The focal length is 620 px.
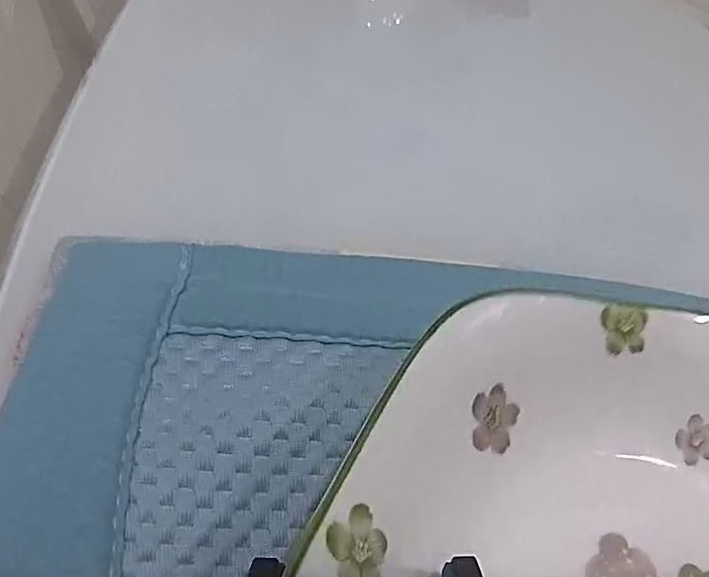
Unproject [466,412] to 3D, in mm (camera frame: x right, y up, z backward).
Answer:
(25, -27, -133)

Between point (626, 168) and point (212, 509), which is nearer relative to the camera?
point (212, 509)

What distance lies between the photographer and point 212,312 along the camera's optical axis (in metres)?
0.16

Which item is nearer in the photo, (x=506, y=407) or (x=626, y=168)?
(x=506, y=407)

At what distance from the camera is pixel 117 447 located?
0.13 metres

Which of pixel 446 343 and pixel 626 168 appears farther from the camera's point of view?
pixel 626 168

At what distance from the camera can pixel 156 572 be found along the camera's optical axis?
0.11m

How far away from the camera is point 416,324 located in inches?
6.82

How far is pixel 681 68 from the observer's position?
474mm

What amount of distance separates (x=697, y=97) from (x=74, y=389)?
0.49 meters

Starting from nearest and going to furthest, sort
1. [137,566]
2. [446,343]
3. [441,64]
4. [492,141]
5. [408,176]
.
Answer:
1. [137,566]
2. [446,343]
3. [408,176]
4. [492,141]
5. [441,64]

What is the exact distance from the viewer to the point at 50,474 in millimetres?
121

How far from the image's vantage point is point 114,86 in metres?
0.25

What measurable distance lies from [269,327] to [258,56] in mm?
178

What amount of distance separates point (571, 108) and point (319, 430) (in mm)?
264

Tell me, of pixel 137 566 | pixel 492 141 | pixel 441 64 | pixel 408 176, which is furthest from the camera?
pixel 441 64

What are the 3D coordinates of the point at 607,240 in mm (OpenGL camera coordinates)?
(105, 23, -243)

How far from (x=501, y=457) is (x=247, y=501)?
6.0 centimetres

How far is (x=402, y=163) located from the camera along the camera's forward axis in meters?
0.24

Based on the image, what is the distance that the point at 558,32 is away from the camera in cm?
42.3

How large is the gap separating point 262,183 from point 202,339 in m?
0.08

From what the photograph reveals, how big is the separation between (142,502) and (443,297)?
104mm

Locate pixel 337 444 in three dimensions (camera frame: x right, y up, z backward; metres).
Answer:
(-0.004, -0.037, -0.143)
